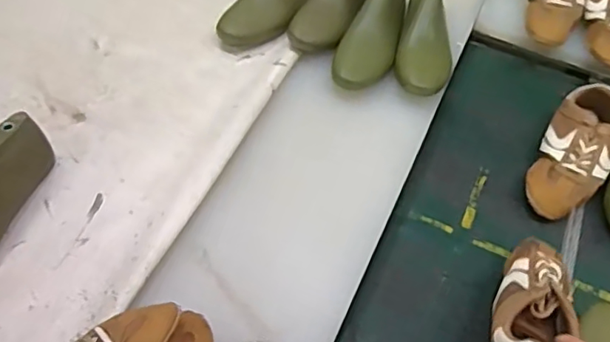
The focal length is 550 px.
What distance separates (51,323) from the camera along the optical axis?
2.048 ft

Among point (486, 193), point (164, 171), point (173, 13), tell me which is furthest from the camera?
point (173, 13)

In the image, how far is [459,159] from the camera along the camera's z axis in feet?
2.908

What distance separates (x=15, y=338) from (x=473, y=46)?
89.7cm

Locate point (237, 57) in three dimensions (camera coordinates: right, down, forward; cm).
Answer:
(-11.1, -18.5, 92.4)

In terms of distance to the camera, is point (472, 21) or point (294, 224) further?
point (472, 21)

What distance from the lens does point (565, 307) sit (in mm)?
614

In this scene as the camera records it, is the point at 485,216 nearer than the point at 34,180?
No

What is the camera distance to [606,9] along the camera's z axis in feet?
3.283

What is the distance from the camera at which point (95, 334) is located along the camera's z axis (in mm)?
550

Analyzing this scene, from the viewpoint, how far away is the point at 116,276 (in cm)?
65.9

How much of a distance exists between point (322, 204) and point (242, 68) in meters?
0.278

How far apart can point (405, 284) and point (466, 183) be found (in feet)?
0.687

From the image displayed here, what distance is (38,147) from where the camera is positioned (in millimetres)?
726

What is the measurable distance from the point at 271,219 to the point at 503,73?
545 millimetres

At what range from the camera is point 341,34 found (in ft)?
3.046

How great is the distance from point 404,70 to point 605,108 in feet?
1.045

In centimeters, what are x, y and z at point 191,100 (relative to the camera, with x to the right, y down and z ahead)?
(-17.5, -10.5, 85.2)

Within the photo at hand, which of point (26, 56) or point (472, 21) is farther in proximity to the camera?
point (472, 21)

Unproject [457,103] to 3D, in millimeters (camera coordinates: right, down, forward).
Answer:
(259, -112, 961)

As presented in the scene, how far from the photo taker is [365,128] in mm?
844

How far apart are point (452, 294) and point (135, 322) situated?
41.9 centimetres

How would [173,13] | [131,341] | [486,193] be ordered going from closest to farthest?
[131,341] → [486,193] → [173,13]
